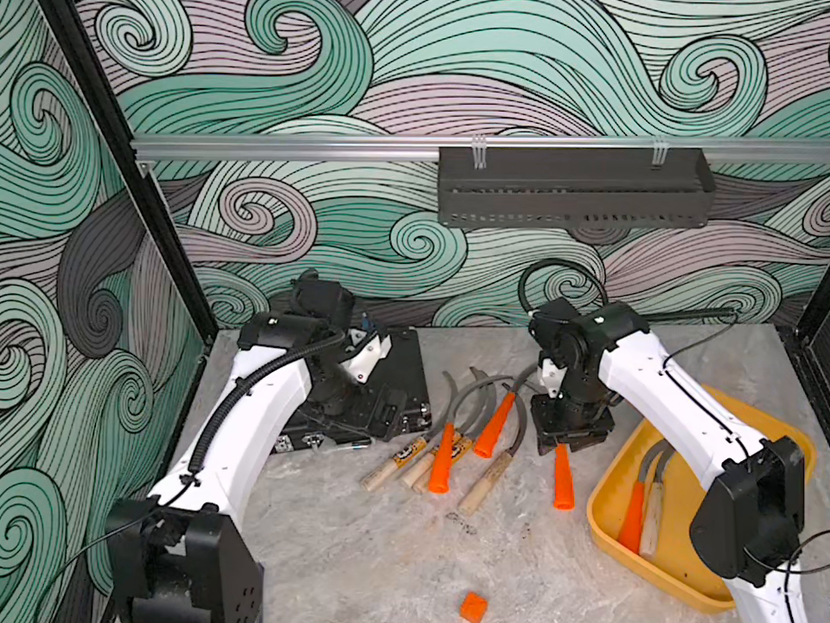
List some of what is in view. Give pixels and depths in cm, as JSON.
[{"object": "small orange block", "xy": [473, 607], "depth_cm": 86.4}]
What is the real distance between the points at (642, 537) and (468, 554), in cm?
26.1
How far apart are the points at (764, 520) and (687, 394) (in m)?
0.139
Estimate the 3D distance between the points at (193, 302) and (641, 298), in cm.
85.8
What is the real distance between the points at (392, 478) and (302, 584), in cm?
21.2
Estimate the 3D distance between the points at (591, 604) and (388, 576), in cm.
29.5
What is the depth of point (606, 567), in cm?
92.5
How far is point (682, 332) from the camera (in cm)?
125.4
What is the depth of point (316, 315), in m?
0.683
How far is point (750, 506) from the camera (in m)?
0.556
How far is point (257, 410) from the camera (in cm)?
54.5
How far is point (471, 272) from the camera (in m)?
1.185
